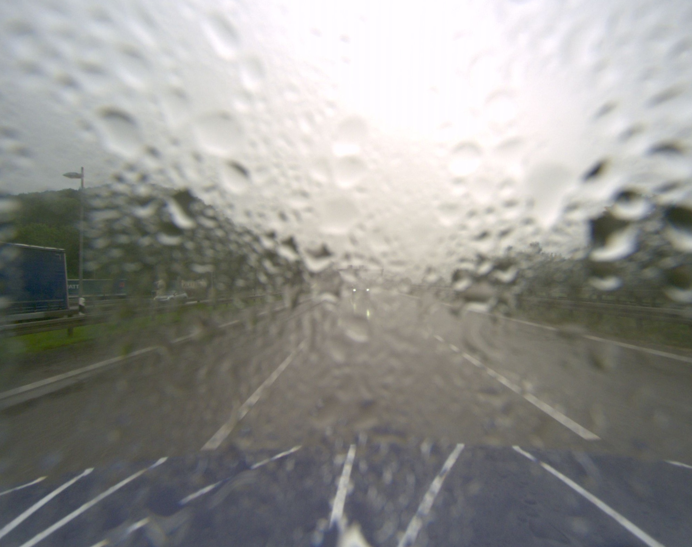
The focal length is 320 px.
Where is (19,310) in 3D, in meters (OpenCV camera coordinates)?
(-14.57, 1.70, 14.52)

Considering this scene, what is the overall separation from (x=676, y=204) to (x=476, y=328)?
1529 inches

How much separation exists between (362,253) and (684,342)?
900cm

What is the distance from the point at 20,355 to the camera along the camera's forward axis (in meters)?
8.24

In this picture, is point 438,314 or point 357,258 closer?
point 357,258

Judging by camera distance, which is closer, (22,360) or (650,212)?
(22,360)

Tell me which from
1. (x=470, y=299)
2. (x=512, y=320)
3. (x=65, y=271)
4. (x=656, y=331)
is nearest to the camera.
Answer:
(x=656, y=331)

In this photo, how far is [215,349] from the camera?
8329 millimetres

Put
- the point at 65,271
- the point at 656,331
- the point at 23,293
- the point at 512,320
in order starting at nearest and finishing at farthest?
the point at 656,331, the point at 512,320, the point at 23,293, the point at 65,271

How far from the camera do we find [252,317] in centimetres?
1657

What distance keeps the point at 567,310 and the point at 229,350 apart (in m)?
10.7

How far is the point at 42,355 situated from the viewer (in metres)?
8.30

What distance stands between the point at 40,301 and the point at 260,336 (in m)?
12.9

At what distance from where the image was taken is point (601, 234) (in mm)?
36109

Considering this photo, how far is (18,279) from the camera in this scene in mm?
14608

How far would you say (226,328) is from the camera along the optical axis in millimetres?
12596

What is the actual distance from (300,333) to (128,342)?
5.28 meters

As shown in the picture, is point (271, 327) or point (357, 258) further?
point (271, 327)

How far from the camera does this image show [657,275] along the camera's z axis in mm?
31427

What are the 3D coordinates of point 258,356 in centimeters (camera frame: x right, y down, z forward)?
(-206, 198, 751)

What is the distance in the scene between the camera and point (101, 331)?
12.9 meters

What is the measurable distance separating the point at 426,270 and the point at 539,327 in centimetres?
956

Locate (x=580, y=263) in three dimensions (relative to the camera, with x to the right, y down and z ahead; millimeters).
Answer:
(52142, -2027, 69045)
